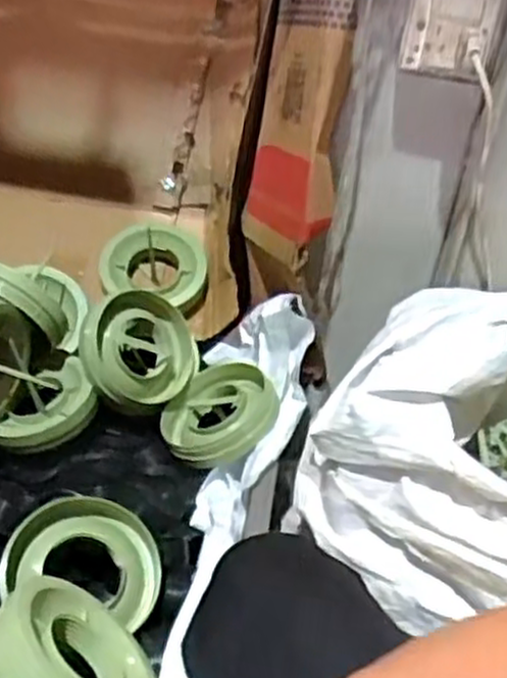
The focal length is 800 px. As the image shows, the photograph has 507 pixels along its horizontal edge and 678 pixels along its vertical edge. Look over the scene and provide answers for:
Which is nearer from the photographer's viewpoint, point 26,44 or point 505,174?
point 505,174

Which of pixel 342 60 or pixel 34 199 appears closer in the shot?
pixel 342 60

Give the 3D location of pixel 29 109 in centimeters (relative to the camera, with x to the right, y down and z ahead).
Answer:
(-33.3, -33.5, 120.0)

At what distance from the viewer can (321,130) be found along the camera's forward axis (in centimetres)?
81.7

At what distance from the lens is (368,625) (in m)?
0.562

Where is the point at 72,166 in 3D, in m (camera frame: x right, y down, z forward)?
(-0.239, -0.224, 1.068)

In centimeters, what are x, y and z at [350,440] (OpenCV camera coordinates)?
(8.1, 8.6, 66.5)

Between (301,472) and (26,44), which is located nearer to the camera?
(301,472)

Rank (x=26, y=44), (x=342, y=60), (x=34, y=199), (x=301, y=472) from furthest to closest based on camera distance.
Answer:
(x=26, y=44) > (x=34, y=199) > (x=342, y=60) > (x=301, y=472)

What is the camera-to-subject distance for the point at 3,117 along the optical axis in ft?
3.993

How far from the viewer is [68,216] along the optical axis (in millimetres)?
1060

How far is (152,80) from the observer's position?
1.188 meters

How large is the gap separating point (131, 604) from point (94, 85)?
2.651ft

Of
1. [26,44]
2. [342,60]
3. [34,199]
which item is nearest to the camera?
[342,60]

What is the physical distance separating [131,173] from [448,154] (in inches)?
17.61

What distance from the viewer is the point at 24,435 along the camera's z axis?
820 millimetres

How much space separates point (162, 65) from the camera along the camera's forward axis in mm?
1179

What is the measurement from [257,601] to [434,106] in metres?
0.538

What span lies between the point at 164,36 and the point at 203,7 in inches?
2.63

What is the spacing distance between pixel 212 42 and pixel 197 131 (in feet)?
0.506

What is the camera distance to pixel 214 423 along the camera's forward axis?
2.824ft

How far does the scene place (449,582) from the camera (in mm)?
625

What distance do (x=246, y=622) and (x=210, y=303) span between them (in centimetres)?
53.6
